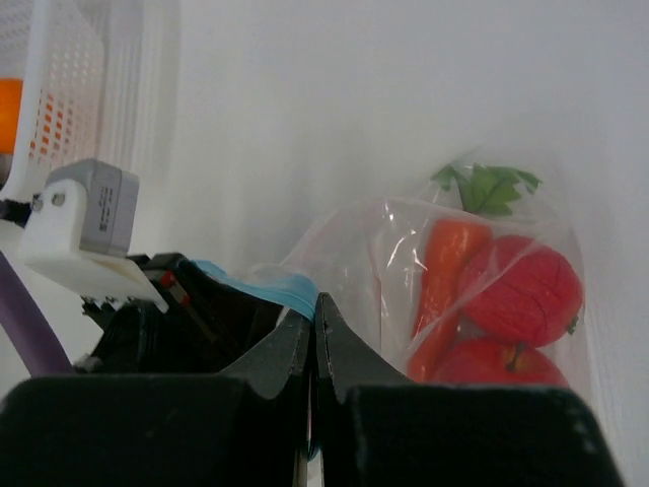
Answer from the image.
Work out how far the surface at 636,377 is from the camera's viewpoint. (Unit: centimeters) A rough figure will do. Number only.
26
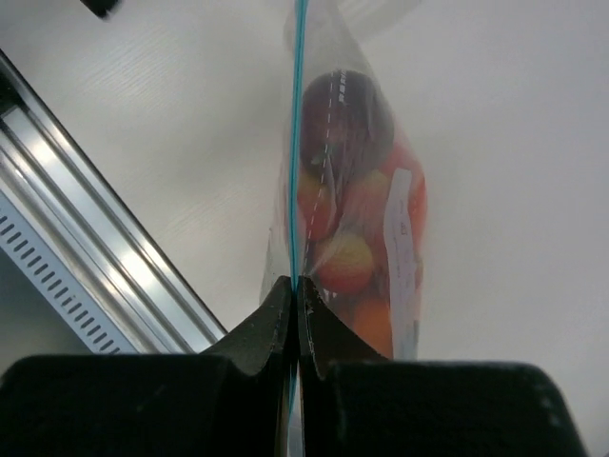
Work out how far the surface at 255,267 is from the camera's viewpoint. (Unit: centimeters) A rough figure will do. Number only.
43
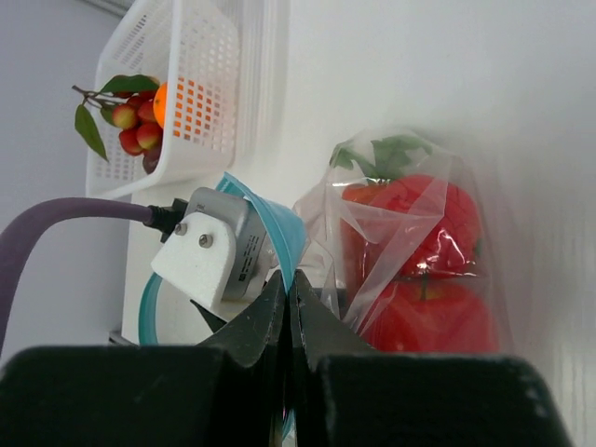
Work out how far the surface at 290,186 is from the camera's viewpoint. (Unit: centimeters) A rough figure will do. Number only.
38
